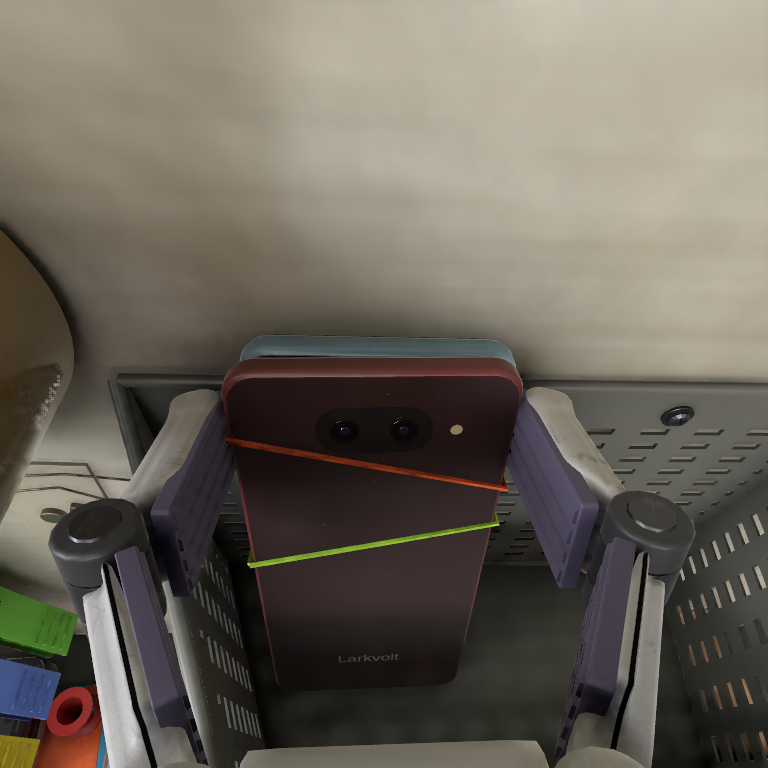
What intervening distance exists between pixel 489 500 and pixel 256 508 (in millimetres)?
66

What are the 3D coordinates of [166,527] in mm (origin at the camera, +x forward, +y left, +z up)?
(99, 41, -27)

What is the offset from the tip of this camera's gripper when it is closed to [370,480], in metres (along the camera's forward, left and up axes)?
(0.009, 0.001, -0.011)

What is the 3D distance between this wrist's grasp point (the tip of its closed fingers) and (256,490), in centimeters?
3.6

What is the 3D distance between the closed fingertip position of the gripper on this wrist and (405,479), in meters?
0.017

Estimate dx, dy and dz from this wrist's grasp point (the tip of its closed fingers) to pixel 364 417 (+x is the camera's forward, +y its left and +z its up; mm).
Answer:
(-4, 2, 7)

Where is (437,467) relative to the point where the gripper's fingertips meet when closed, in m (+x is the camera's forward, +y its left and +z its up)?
(0.008, -0.017, -0.007)

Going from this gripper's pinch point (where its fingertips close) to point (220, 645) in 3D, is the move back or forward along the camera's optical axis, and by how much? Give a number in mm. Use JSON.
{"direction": "forward", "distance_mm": 49}

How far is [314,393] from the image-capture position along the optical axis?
0.126 m

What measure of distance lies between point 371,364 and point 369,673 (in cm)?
14.6

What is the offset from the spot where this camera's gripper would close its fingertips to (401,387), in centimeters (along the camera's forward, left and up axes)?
(-0.9, -0.7, 1.5)

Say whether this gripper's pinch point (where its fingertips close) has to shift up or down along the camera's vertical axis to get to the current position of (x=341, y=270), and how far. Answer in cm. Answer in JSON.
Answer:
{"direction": "up", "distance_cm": 4.2}

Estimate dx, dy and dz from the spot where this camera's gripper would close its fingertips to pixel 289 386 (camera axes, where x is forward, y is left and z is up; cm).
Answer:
(-1.1, 2.0, 1.5)

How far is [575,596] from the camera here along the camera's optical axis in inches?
10.15

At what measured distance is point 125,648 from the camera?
74 mm

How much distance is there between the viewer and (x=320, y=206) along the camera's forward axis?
11.1 centimetres

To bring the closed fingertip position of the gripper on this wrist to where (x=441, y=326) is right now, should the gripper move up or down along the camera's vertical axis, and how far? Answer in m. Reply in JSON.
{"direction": "up", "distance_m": 0.031}

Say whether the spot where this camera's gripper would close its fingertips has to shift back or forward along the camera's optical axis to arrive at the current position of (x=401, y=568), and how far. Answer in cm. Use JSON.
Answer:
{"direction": "forward", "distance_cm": 3.4}

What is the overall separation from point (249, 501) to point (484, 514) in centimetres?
6.8

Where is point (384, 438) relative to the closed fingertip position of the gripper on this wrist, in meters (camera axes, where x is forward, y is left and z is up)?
(0.000, -0.003, 0.002)
